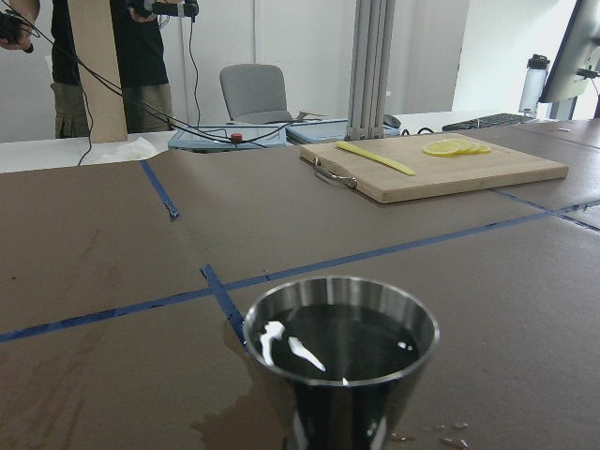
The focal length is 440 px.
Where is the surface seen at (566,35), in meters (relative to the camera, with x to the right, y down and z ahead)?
(0.654, -0.473, 1.064)

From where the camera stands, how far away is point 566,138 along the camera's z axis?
906mm

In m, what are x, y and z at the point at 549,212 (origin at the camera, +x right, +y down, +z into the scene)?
(0.294, -0.018, 0.514)

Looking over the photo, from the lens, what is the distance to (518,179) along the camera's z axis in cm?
60.1

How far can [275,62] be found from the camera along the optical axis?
265.9 cm

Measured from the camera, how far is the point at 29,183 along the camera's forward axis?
56.3 cm

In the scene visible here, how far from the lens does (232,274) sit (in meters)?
0.365

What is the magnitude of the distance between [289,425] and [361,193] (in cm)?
40.3

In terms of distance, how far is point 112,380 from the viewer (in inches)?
9.94

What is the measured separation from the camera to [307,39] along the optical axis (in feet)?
8.863

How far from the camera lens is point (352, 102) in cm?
77.9

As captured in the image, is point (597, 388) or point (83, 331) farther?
point (83, 331)

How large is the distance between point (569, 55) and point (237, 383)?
124.9cm

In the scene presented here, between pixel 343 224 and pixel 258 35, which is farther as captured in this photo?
pixel 258 35

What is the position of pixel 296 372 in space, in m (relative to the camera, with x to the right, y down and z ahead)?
(-0.002, 0.066, 0.200)

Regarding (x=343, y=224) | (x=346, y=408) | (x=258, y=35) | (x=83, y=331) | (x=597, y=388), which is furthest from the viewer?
(x=258, y=35)

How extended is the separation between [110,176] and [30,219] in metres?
0.153

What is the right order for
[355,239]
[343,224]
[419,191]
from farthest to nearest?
[419,191] > [343,224] > [355,239]

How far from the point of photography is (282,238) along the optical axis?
1.411 ft

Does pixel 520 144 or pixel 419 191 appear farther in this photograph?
pixel 520 144

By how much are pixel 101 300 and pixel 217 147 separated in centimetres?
78.5

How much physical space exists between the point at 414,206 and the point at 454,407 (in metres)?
0.309

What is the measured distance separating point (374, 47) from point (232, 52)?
1987mm
